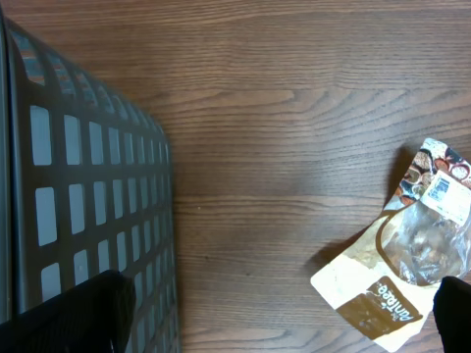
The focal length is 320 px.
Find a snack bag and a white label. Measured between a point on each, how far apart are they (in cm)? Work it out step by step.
Snack bag: at (424, 243), depth ≈ 33.6 cm
White label: at (446, 196), depth ≈ 31.9 cm
Offset in the image plane ≈ 5.3 cm
Depth offset = 33.6 - 31.9 = 1.7 cm
Total distance = √(offset in the image plane² + depth offset²) = √(5.3² + 1.7²) = 5.6 cm
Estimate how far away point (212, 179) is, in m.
0.378
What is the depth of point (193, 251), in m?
0.384
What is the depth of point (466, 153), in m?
0.363
